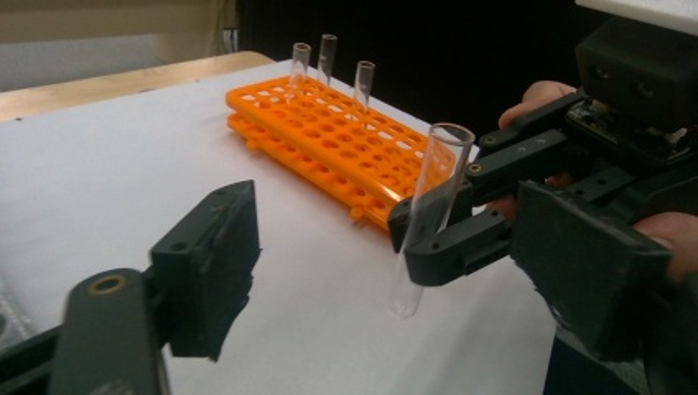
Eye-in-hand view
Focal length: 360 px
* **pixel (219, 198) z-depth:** 9cm
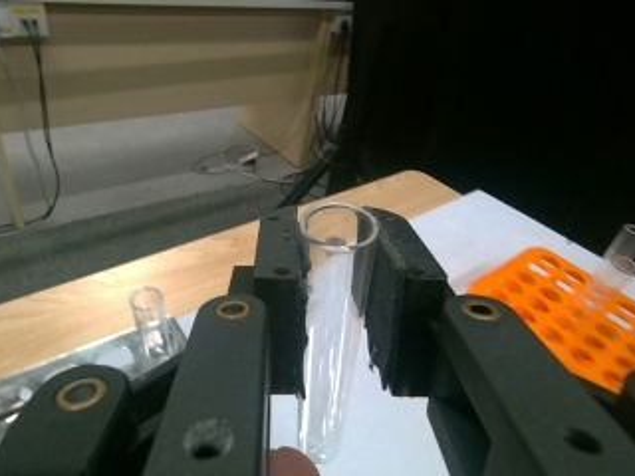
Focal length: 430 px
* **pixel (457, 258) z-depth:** 46cm
